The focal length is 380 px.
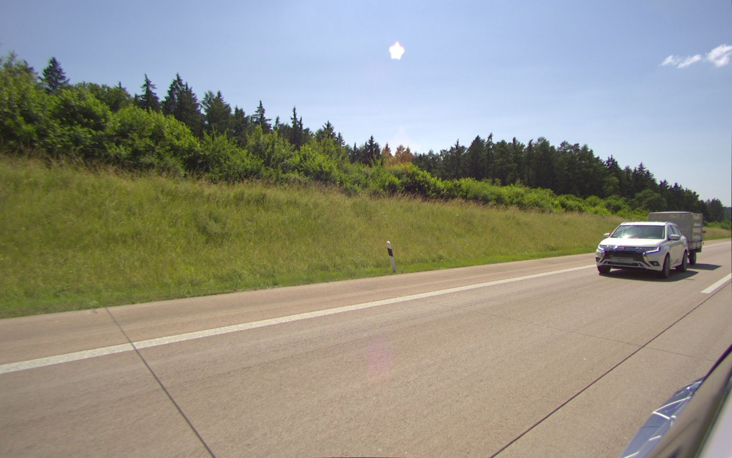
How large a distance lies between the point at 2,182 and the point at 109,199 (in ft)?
8.78

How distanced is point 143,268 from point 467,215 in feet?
62.8

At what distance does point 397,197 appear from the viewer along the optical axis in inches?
1096

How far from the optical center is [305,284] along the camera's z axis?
9408mm

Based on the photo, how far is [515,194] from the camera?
1512 inches

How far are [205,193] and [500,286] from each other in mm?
11753

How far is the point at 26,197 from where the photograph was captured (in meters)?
11.2

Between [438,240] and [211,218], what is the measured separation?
11487mm

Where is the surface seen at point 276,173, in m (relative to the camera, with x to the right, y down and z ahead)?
(-4.86, -2.82, 21.77)

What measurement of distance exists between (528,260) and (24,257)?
656 inches

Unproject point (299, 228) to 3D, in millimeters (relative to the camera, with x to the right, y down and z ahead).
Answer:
(-2579, 155, 15853)

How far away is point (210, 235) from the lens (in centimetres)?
1304

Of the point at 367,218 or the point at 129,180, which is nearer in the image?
the point at 129,180

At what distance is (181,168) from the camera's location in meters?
17.3

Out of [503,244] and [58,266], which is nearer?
[58,266]

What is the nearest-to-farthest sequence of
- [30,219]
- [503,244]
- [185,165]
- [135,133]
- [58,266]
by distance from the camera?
[58,266], [30,219], [135,133], [185,165], [503,244]

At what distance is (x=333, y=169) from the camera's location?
24.8 metres

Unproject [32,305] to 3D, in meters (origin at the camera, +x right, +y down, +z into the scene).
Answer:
(-5.97, 1.41, 6.88)

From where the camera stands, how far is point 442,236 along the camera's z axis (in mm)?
20534

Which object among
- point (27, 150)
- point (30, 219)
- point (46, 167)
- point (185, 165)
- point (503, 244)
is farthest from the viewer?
point (503, 244)

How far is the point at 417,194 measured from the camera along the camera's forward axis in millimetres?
29875

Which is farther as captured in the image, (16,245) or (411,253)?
(411,253)

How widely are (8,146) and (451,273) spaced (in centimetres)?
1667
